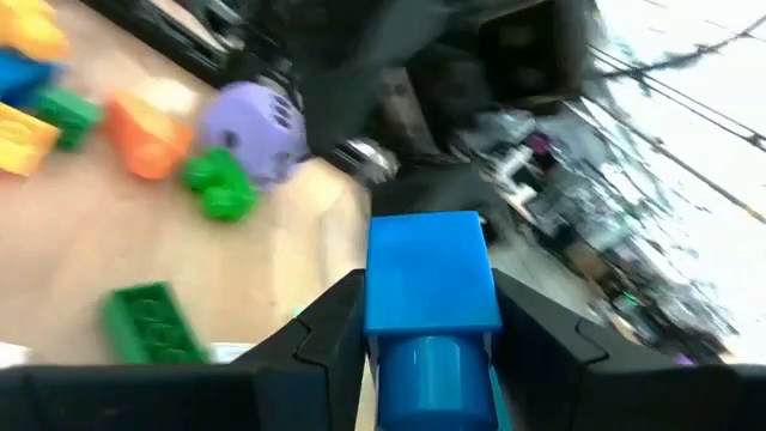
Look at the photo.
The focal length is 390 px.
(1) As seen in the frame, on which horizontal side of the green brick near <67, 111> are the fingertips?
Solution: right
(2) Consider the green brick near <67, 111>. Is the purple die to its right or its left in the image?
Solution: right
(3) Answer down or up: on screen, which way is the blue brick near <432, 298> from the purple die?
Solution: down
(4) The purple die stays where it is. Does the blue brick near <432, 298> need to be moved left or right to reach it?
Solution: left
(5) Is the green brick near <67, 111> at a smaller or larger distance from the camera than the blue brick near <432, 298>? Say closer or farther.
Solution: farther
(6) When the blue brick near <432, 298> is moved over to the purple die, does it end up farther from the camera or closer to it?
Solution: farther
(7) Please state whether the green brick near <67, 111> is down or up from the blue brick near <432, 298> in the image frame.
Solution: up
